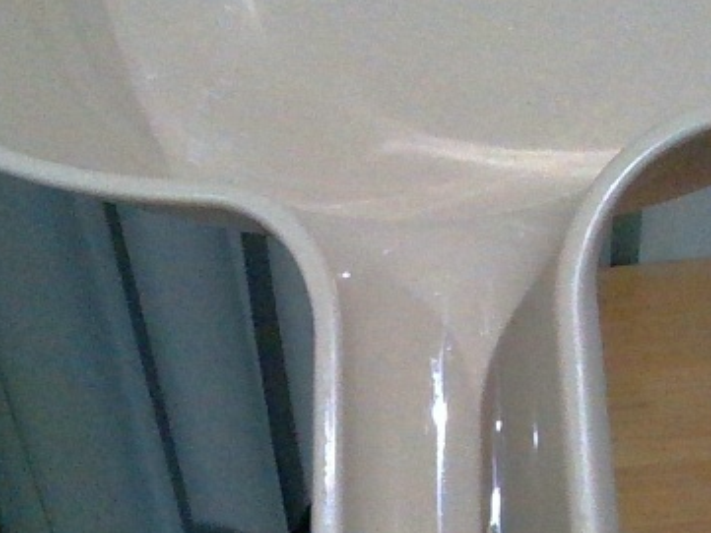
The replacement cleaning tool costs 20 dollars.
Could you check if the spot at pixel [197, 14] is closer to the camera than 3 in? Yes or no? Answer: no
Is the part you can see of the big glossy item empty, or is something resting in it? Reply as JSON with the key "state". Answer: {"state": "empty"}
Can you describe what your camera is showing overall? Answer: A glossy beige piece with raised, rounded edges fills most of my view, broad at the top and narrowing into a channel toward the bottom. Behind it on the left is a grey-blue surface with dark stripes, and on the right is a wood-coloured surface.
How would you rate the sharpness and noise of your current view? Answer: Soft and grainy
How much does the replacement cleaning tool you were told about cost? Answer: The replacement cleaning tool costs 20 dollars.
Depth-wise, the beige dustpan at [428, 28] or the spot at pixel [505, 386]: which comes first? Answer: Of the beige dustpan at [428, 28] and the spot at pixel [505, 386], the one in front from the camera's view is the spot at pixel [505, 386].
